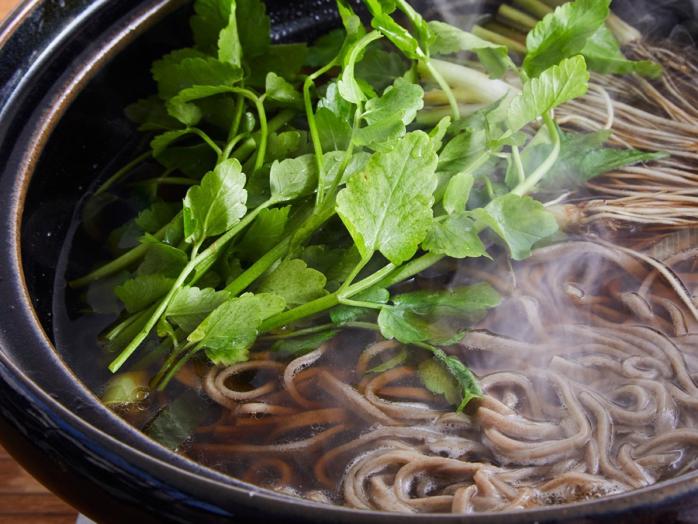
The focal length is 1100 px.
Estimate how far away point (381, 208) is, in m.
0.276
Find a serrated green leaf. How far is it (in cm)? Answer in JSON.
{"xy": [393, 197], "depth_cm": 27.6}
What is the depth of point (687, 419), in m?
0.282
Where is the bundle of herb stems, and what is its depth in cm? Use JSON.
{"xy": [354, 168], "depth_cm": 29.9}
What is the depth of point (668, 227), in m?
0.329
